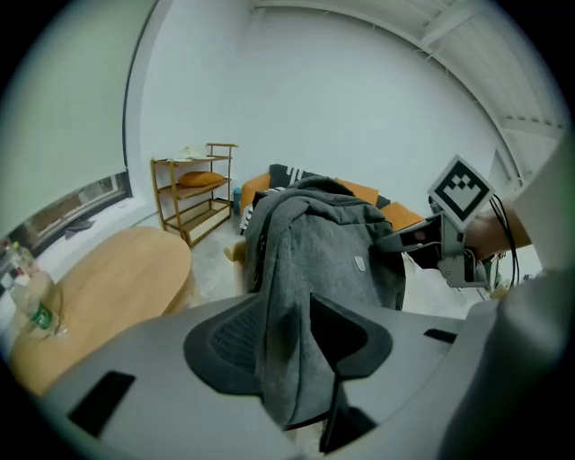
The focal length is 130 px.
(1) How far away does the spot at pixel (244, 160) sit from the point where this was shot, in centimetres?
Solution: The spot at pixel (244, 160) sits about 178.3 cm away.
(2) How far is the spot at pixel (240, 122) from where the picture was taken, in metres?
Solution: It's 1.524 m away.
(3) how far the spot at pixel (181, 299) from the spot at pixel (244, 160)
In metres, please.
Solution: roughly 1.901 m
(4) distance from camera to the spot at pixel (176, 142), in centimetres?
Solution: Around 92.5 cm.
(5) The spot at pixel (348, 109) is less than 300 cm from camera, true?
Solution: Yes
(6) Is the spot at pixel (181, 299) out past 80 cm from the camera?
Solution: No
